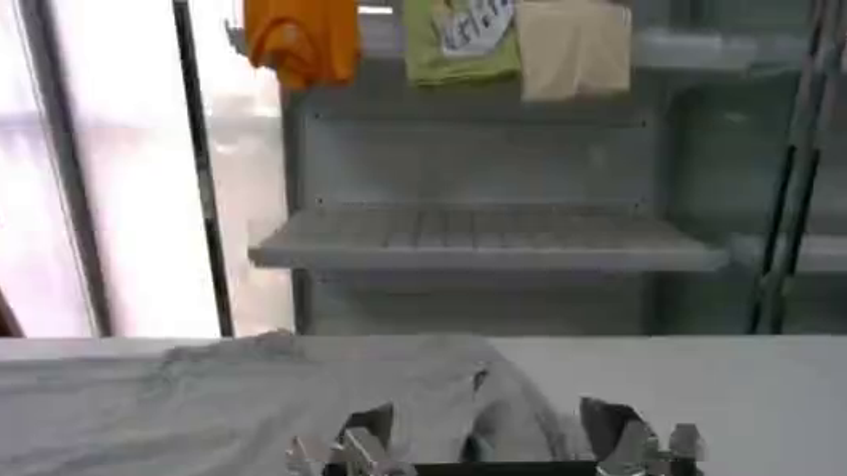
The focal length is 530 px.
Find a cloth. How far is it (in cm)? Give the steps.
Pixel: (574, 31)
Edges: (521, 50), (630, 50)
Apparent size = 630 - 521 = 109 px
Physical size: about 18.6 cm
Depth = focal length * physical size / apparent size = 530 * 18.6 / 109 = 90.4 cm
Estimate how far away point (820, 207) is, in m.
1.372
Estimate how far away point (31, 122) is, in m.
1.473
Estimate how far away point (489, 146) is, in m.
1.291
